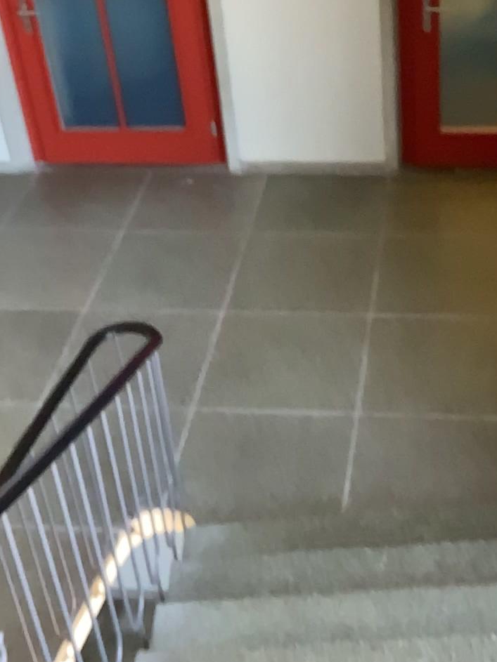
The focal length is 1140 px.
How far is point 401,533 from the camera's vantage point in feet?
13.7

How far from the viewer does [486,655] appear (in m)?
3.21

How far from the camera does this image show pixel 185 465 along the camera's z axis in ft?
15.6

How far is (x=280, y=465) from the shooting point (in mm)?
4681

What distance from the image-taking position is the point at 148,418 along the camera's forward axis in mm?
3473

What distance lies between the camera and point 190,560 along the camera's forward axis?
4.11m
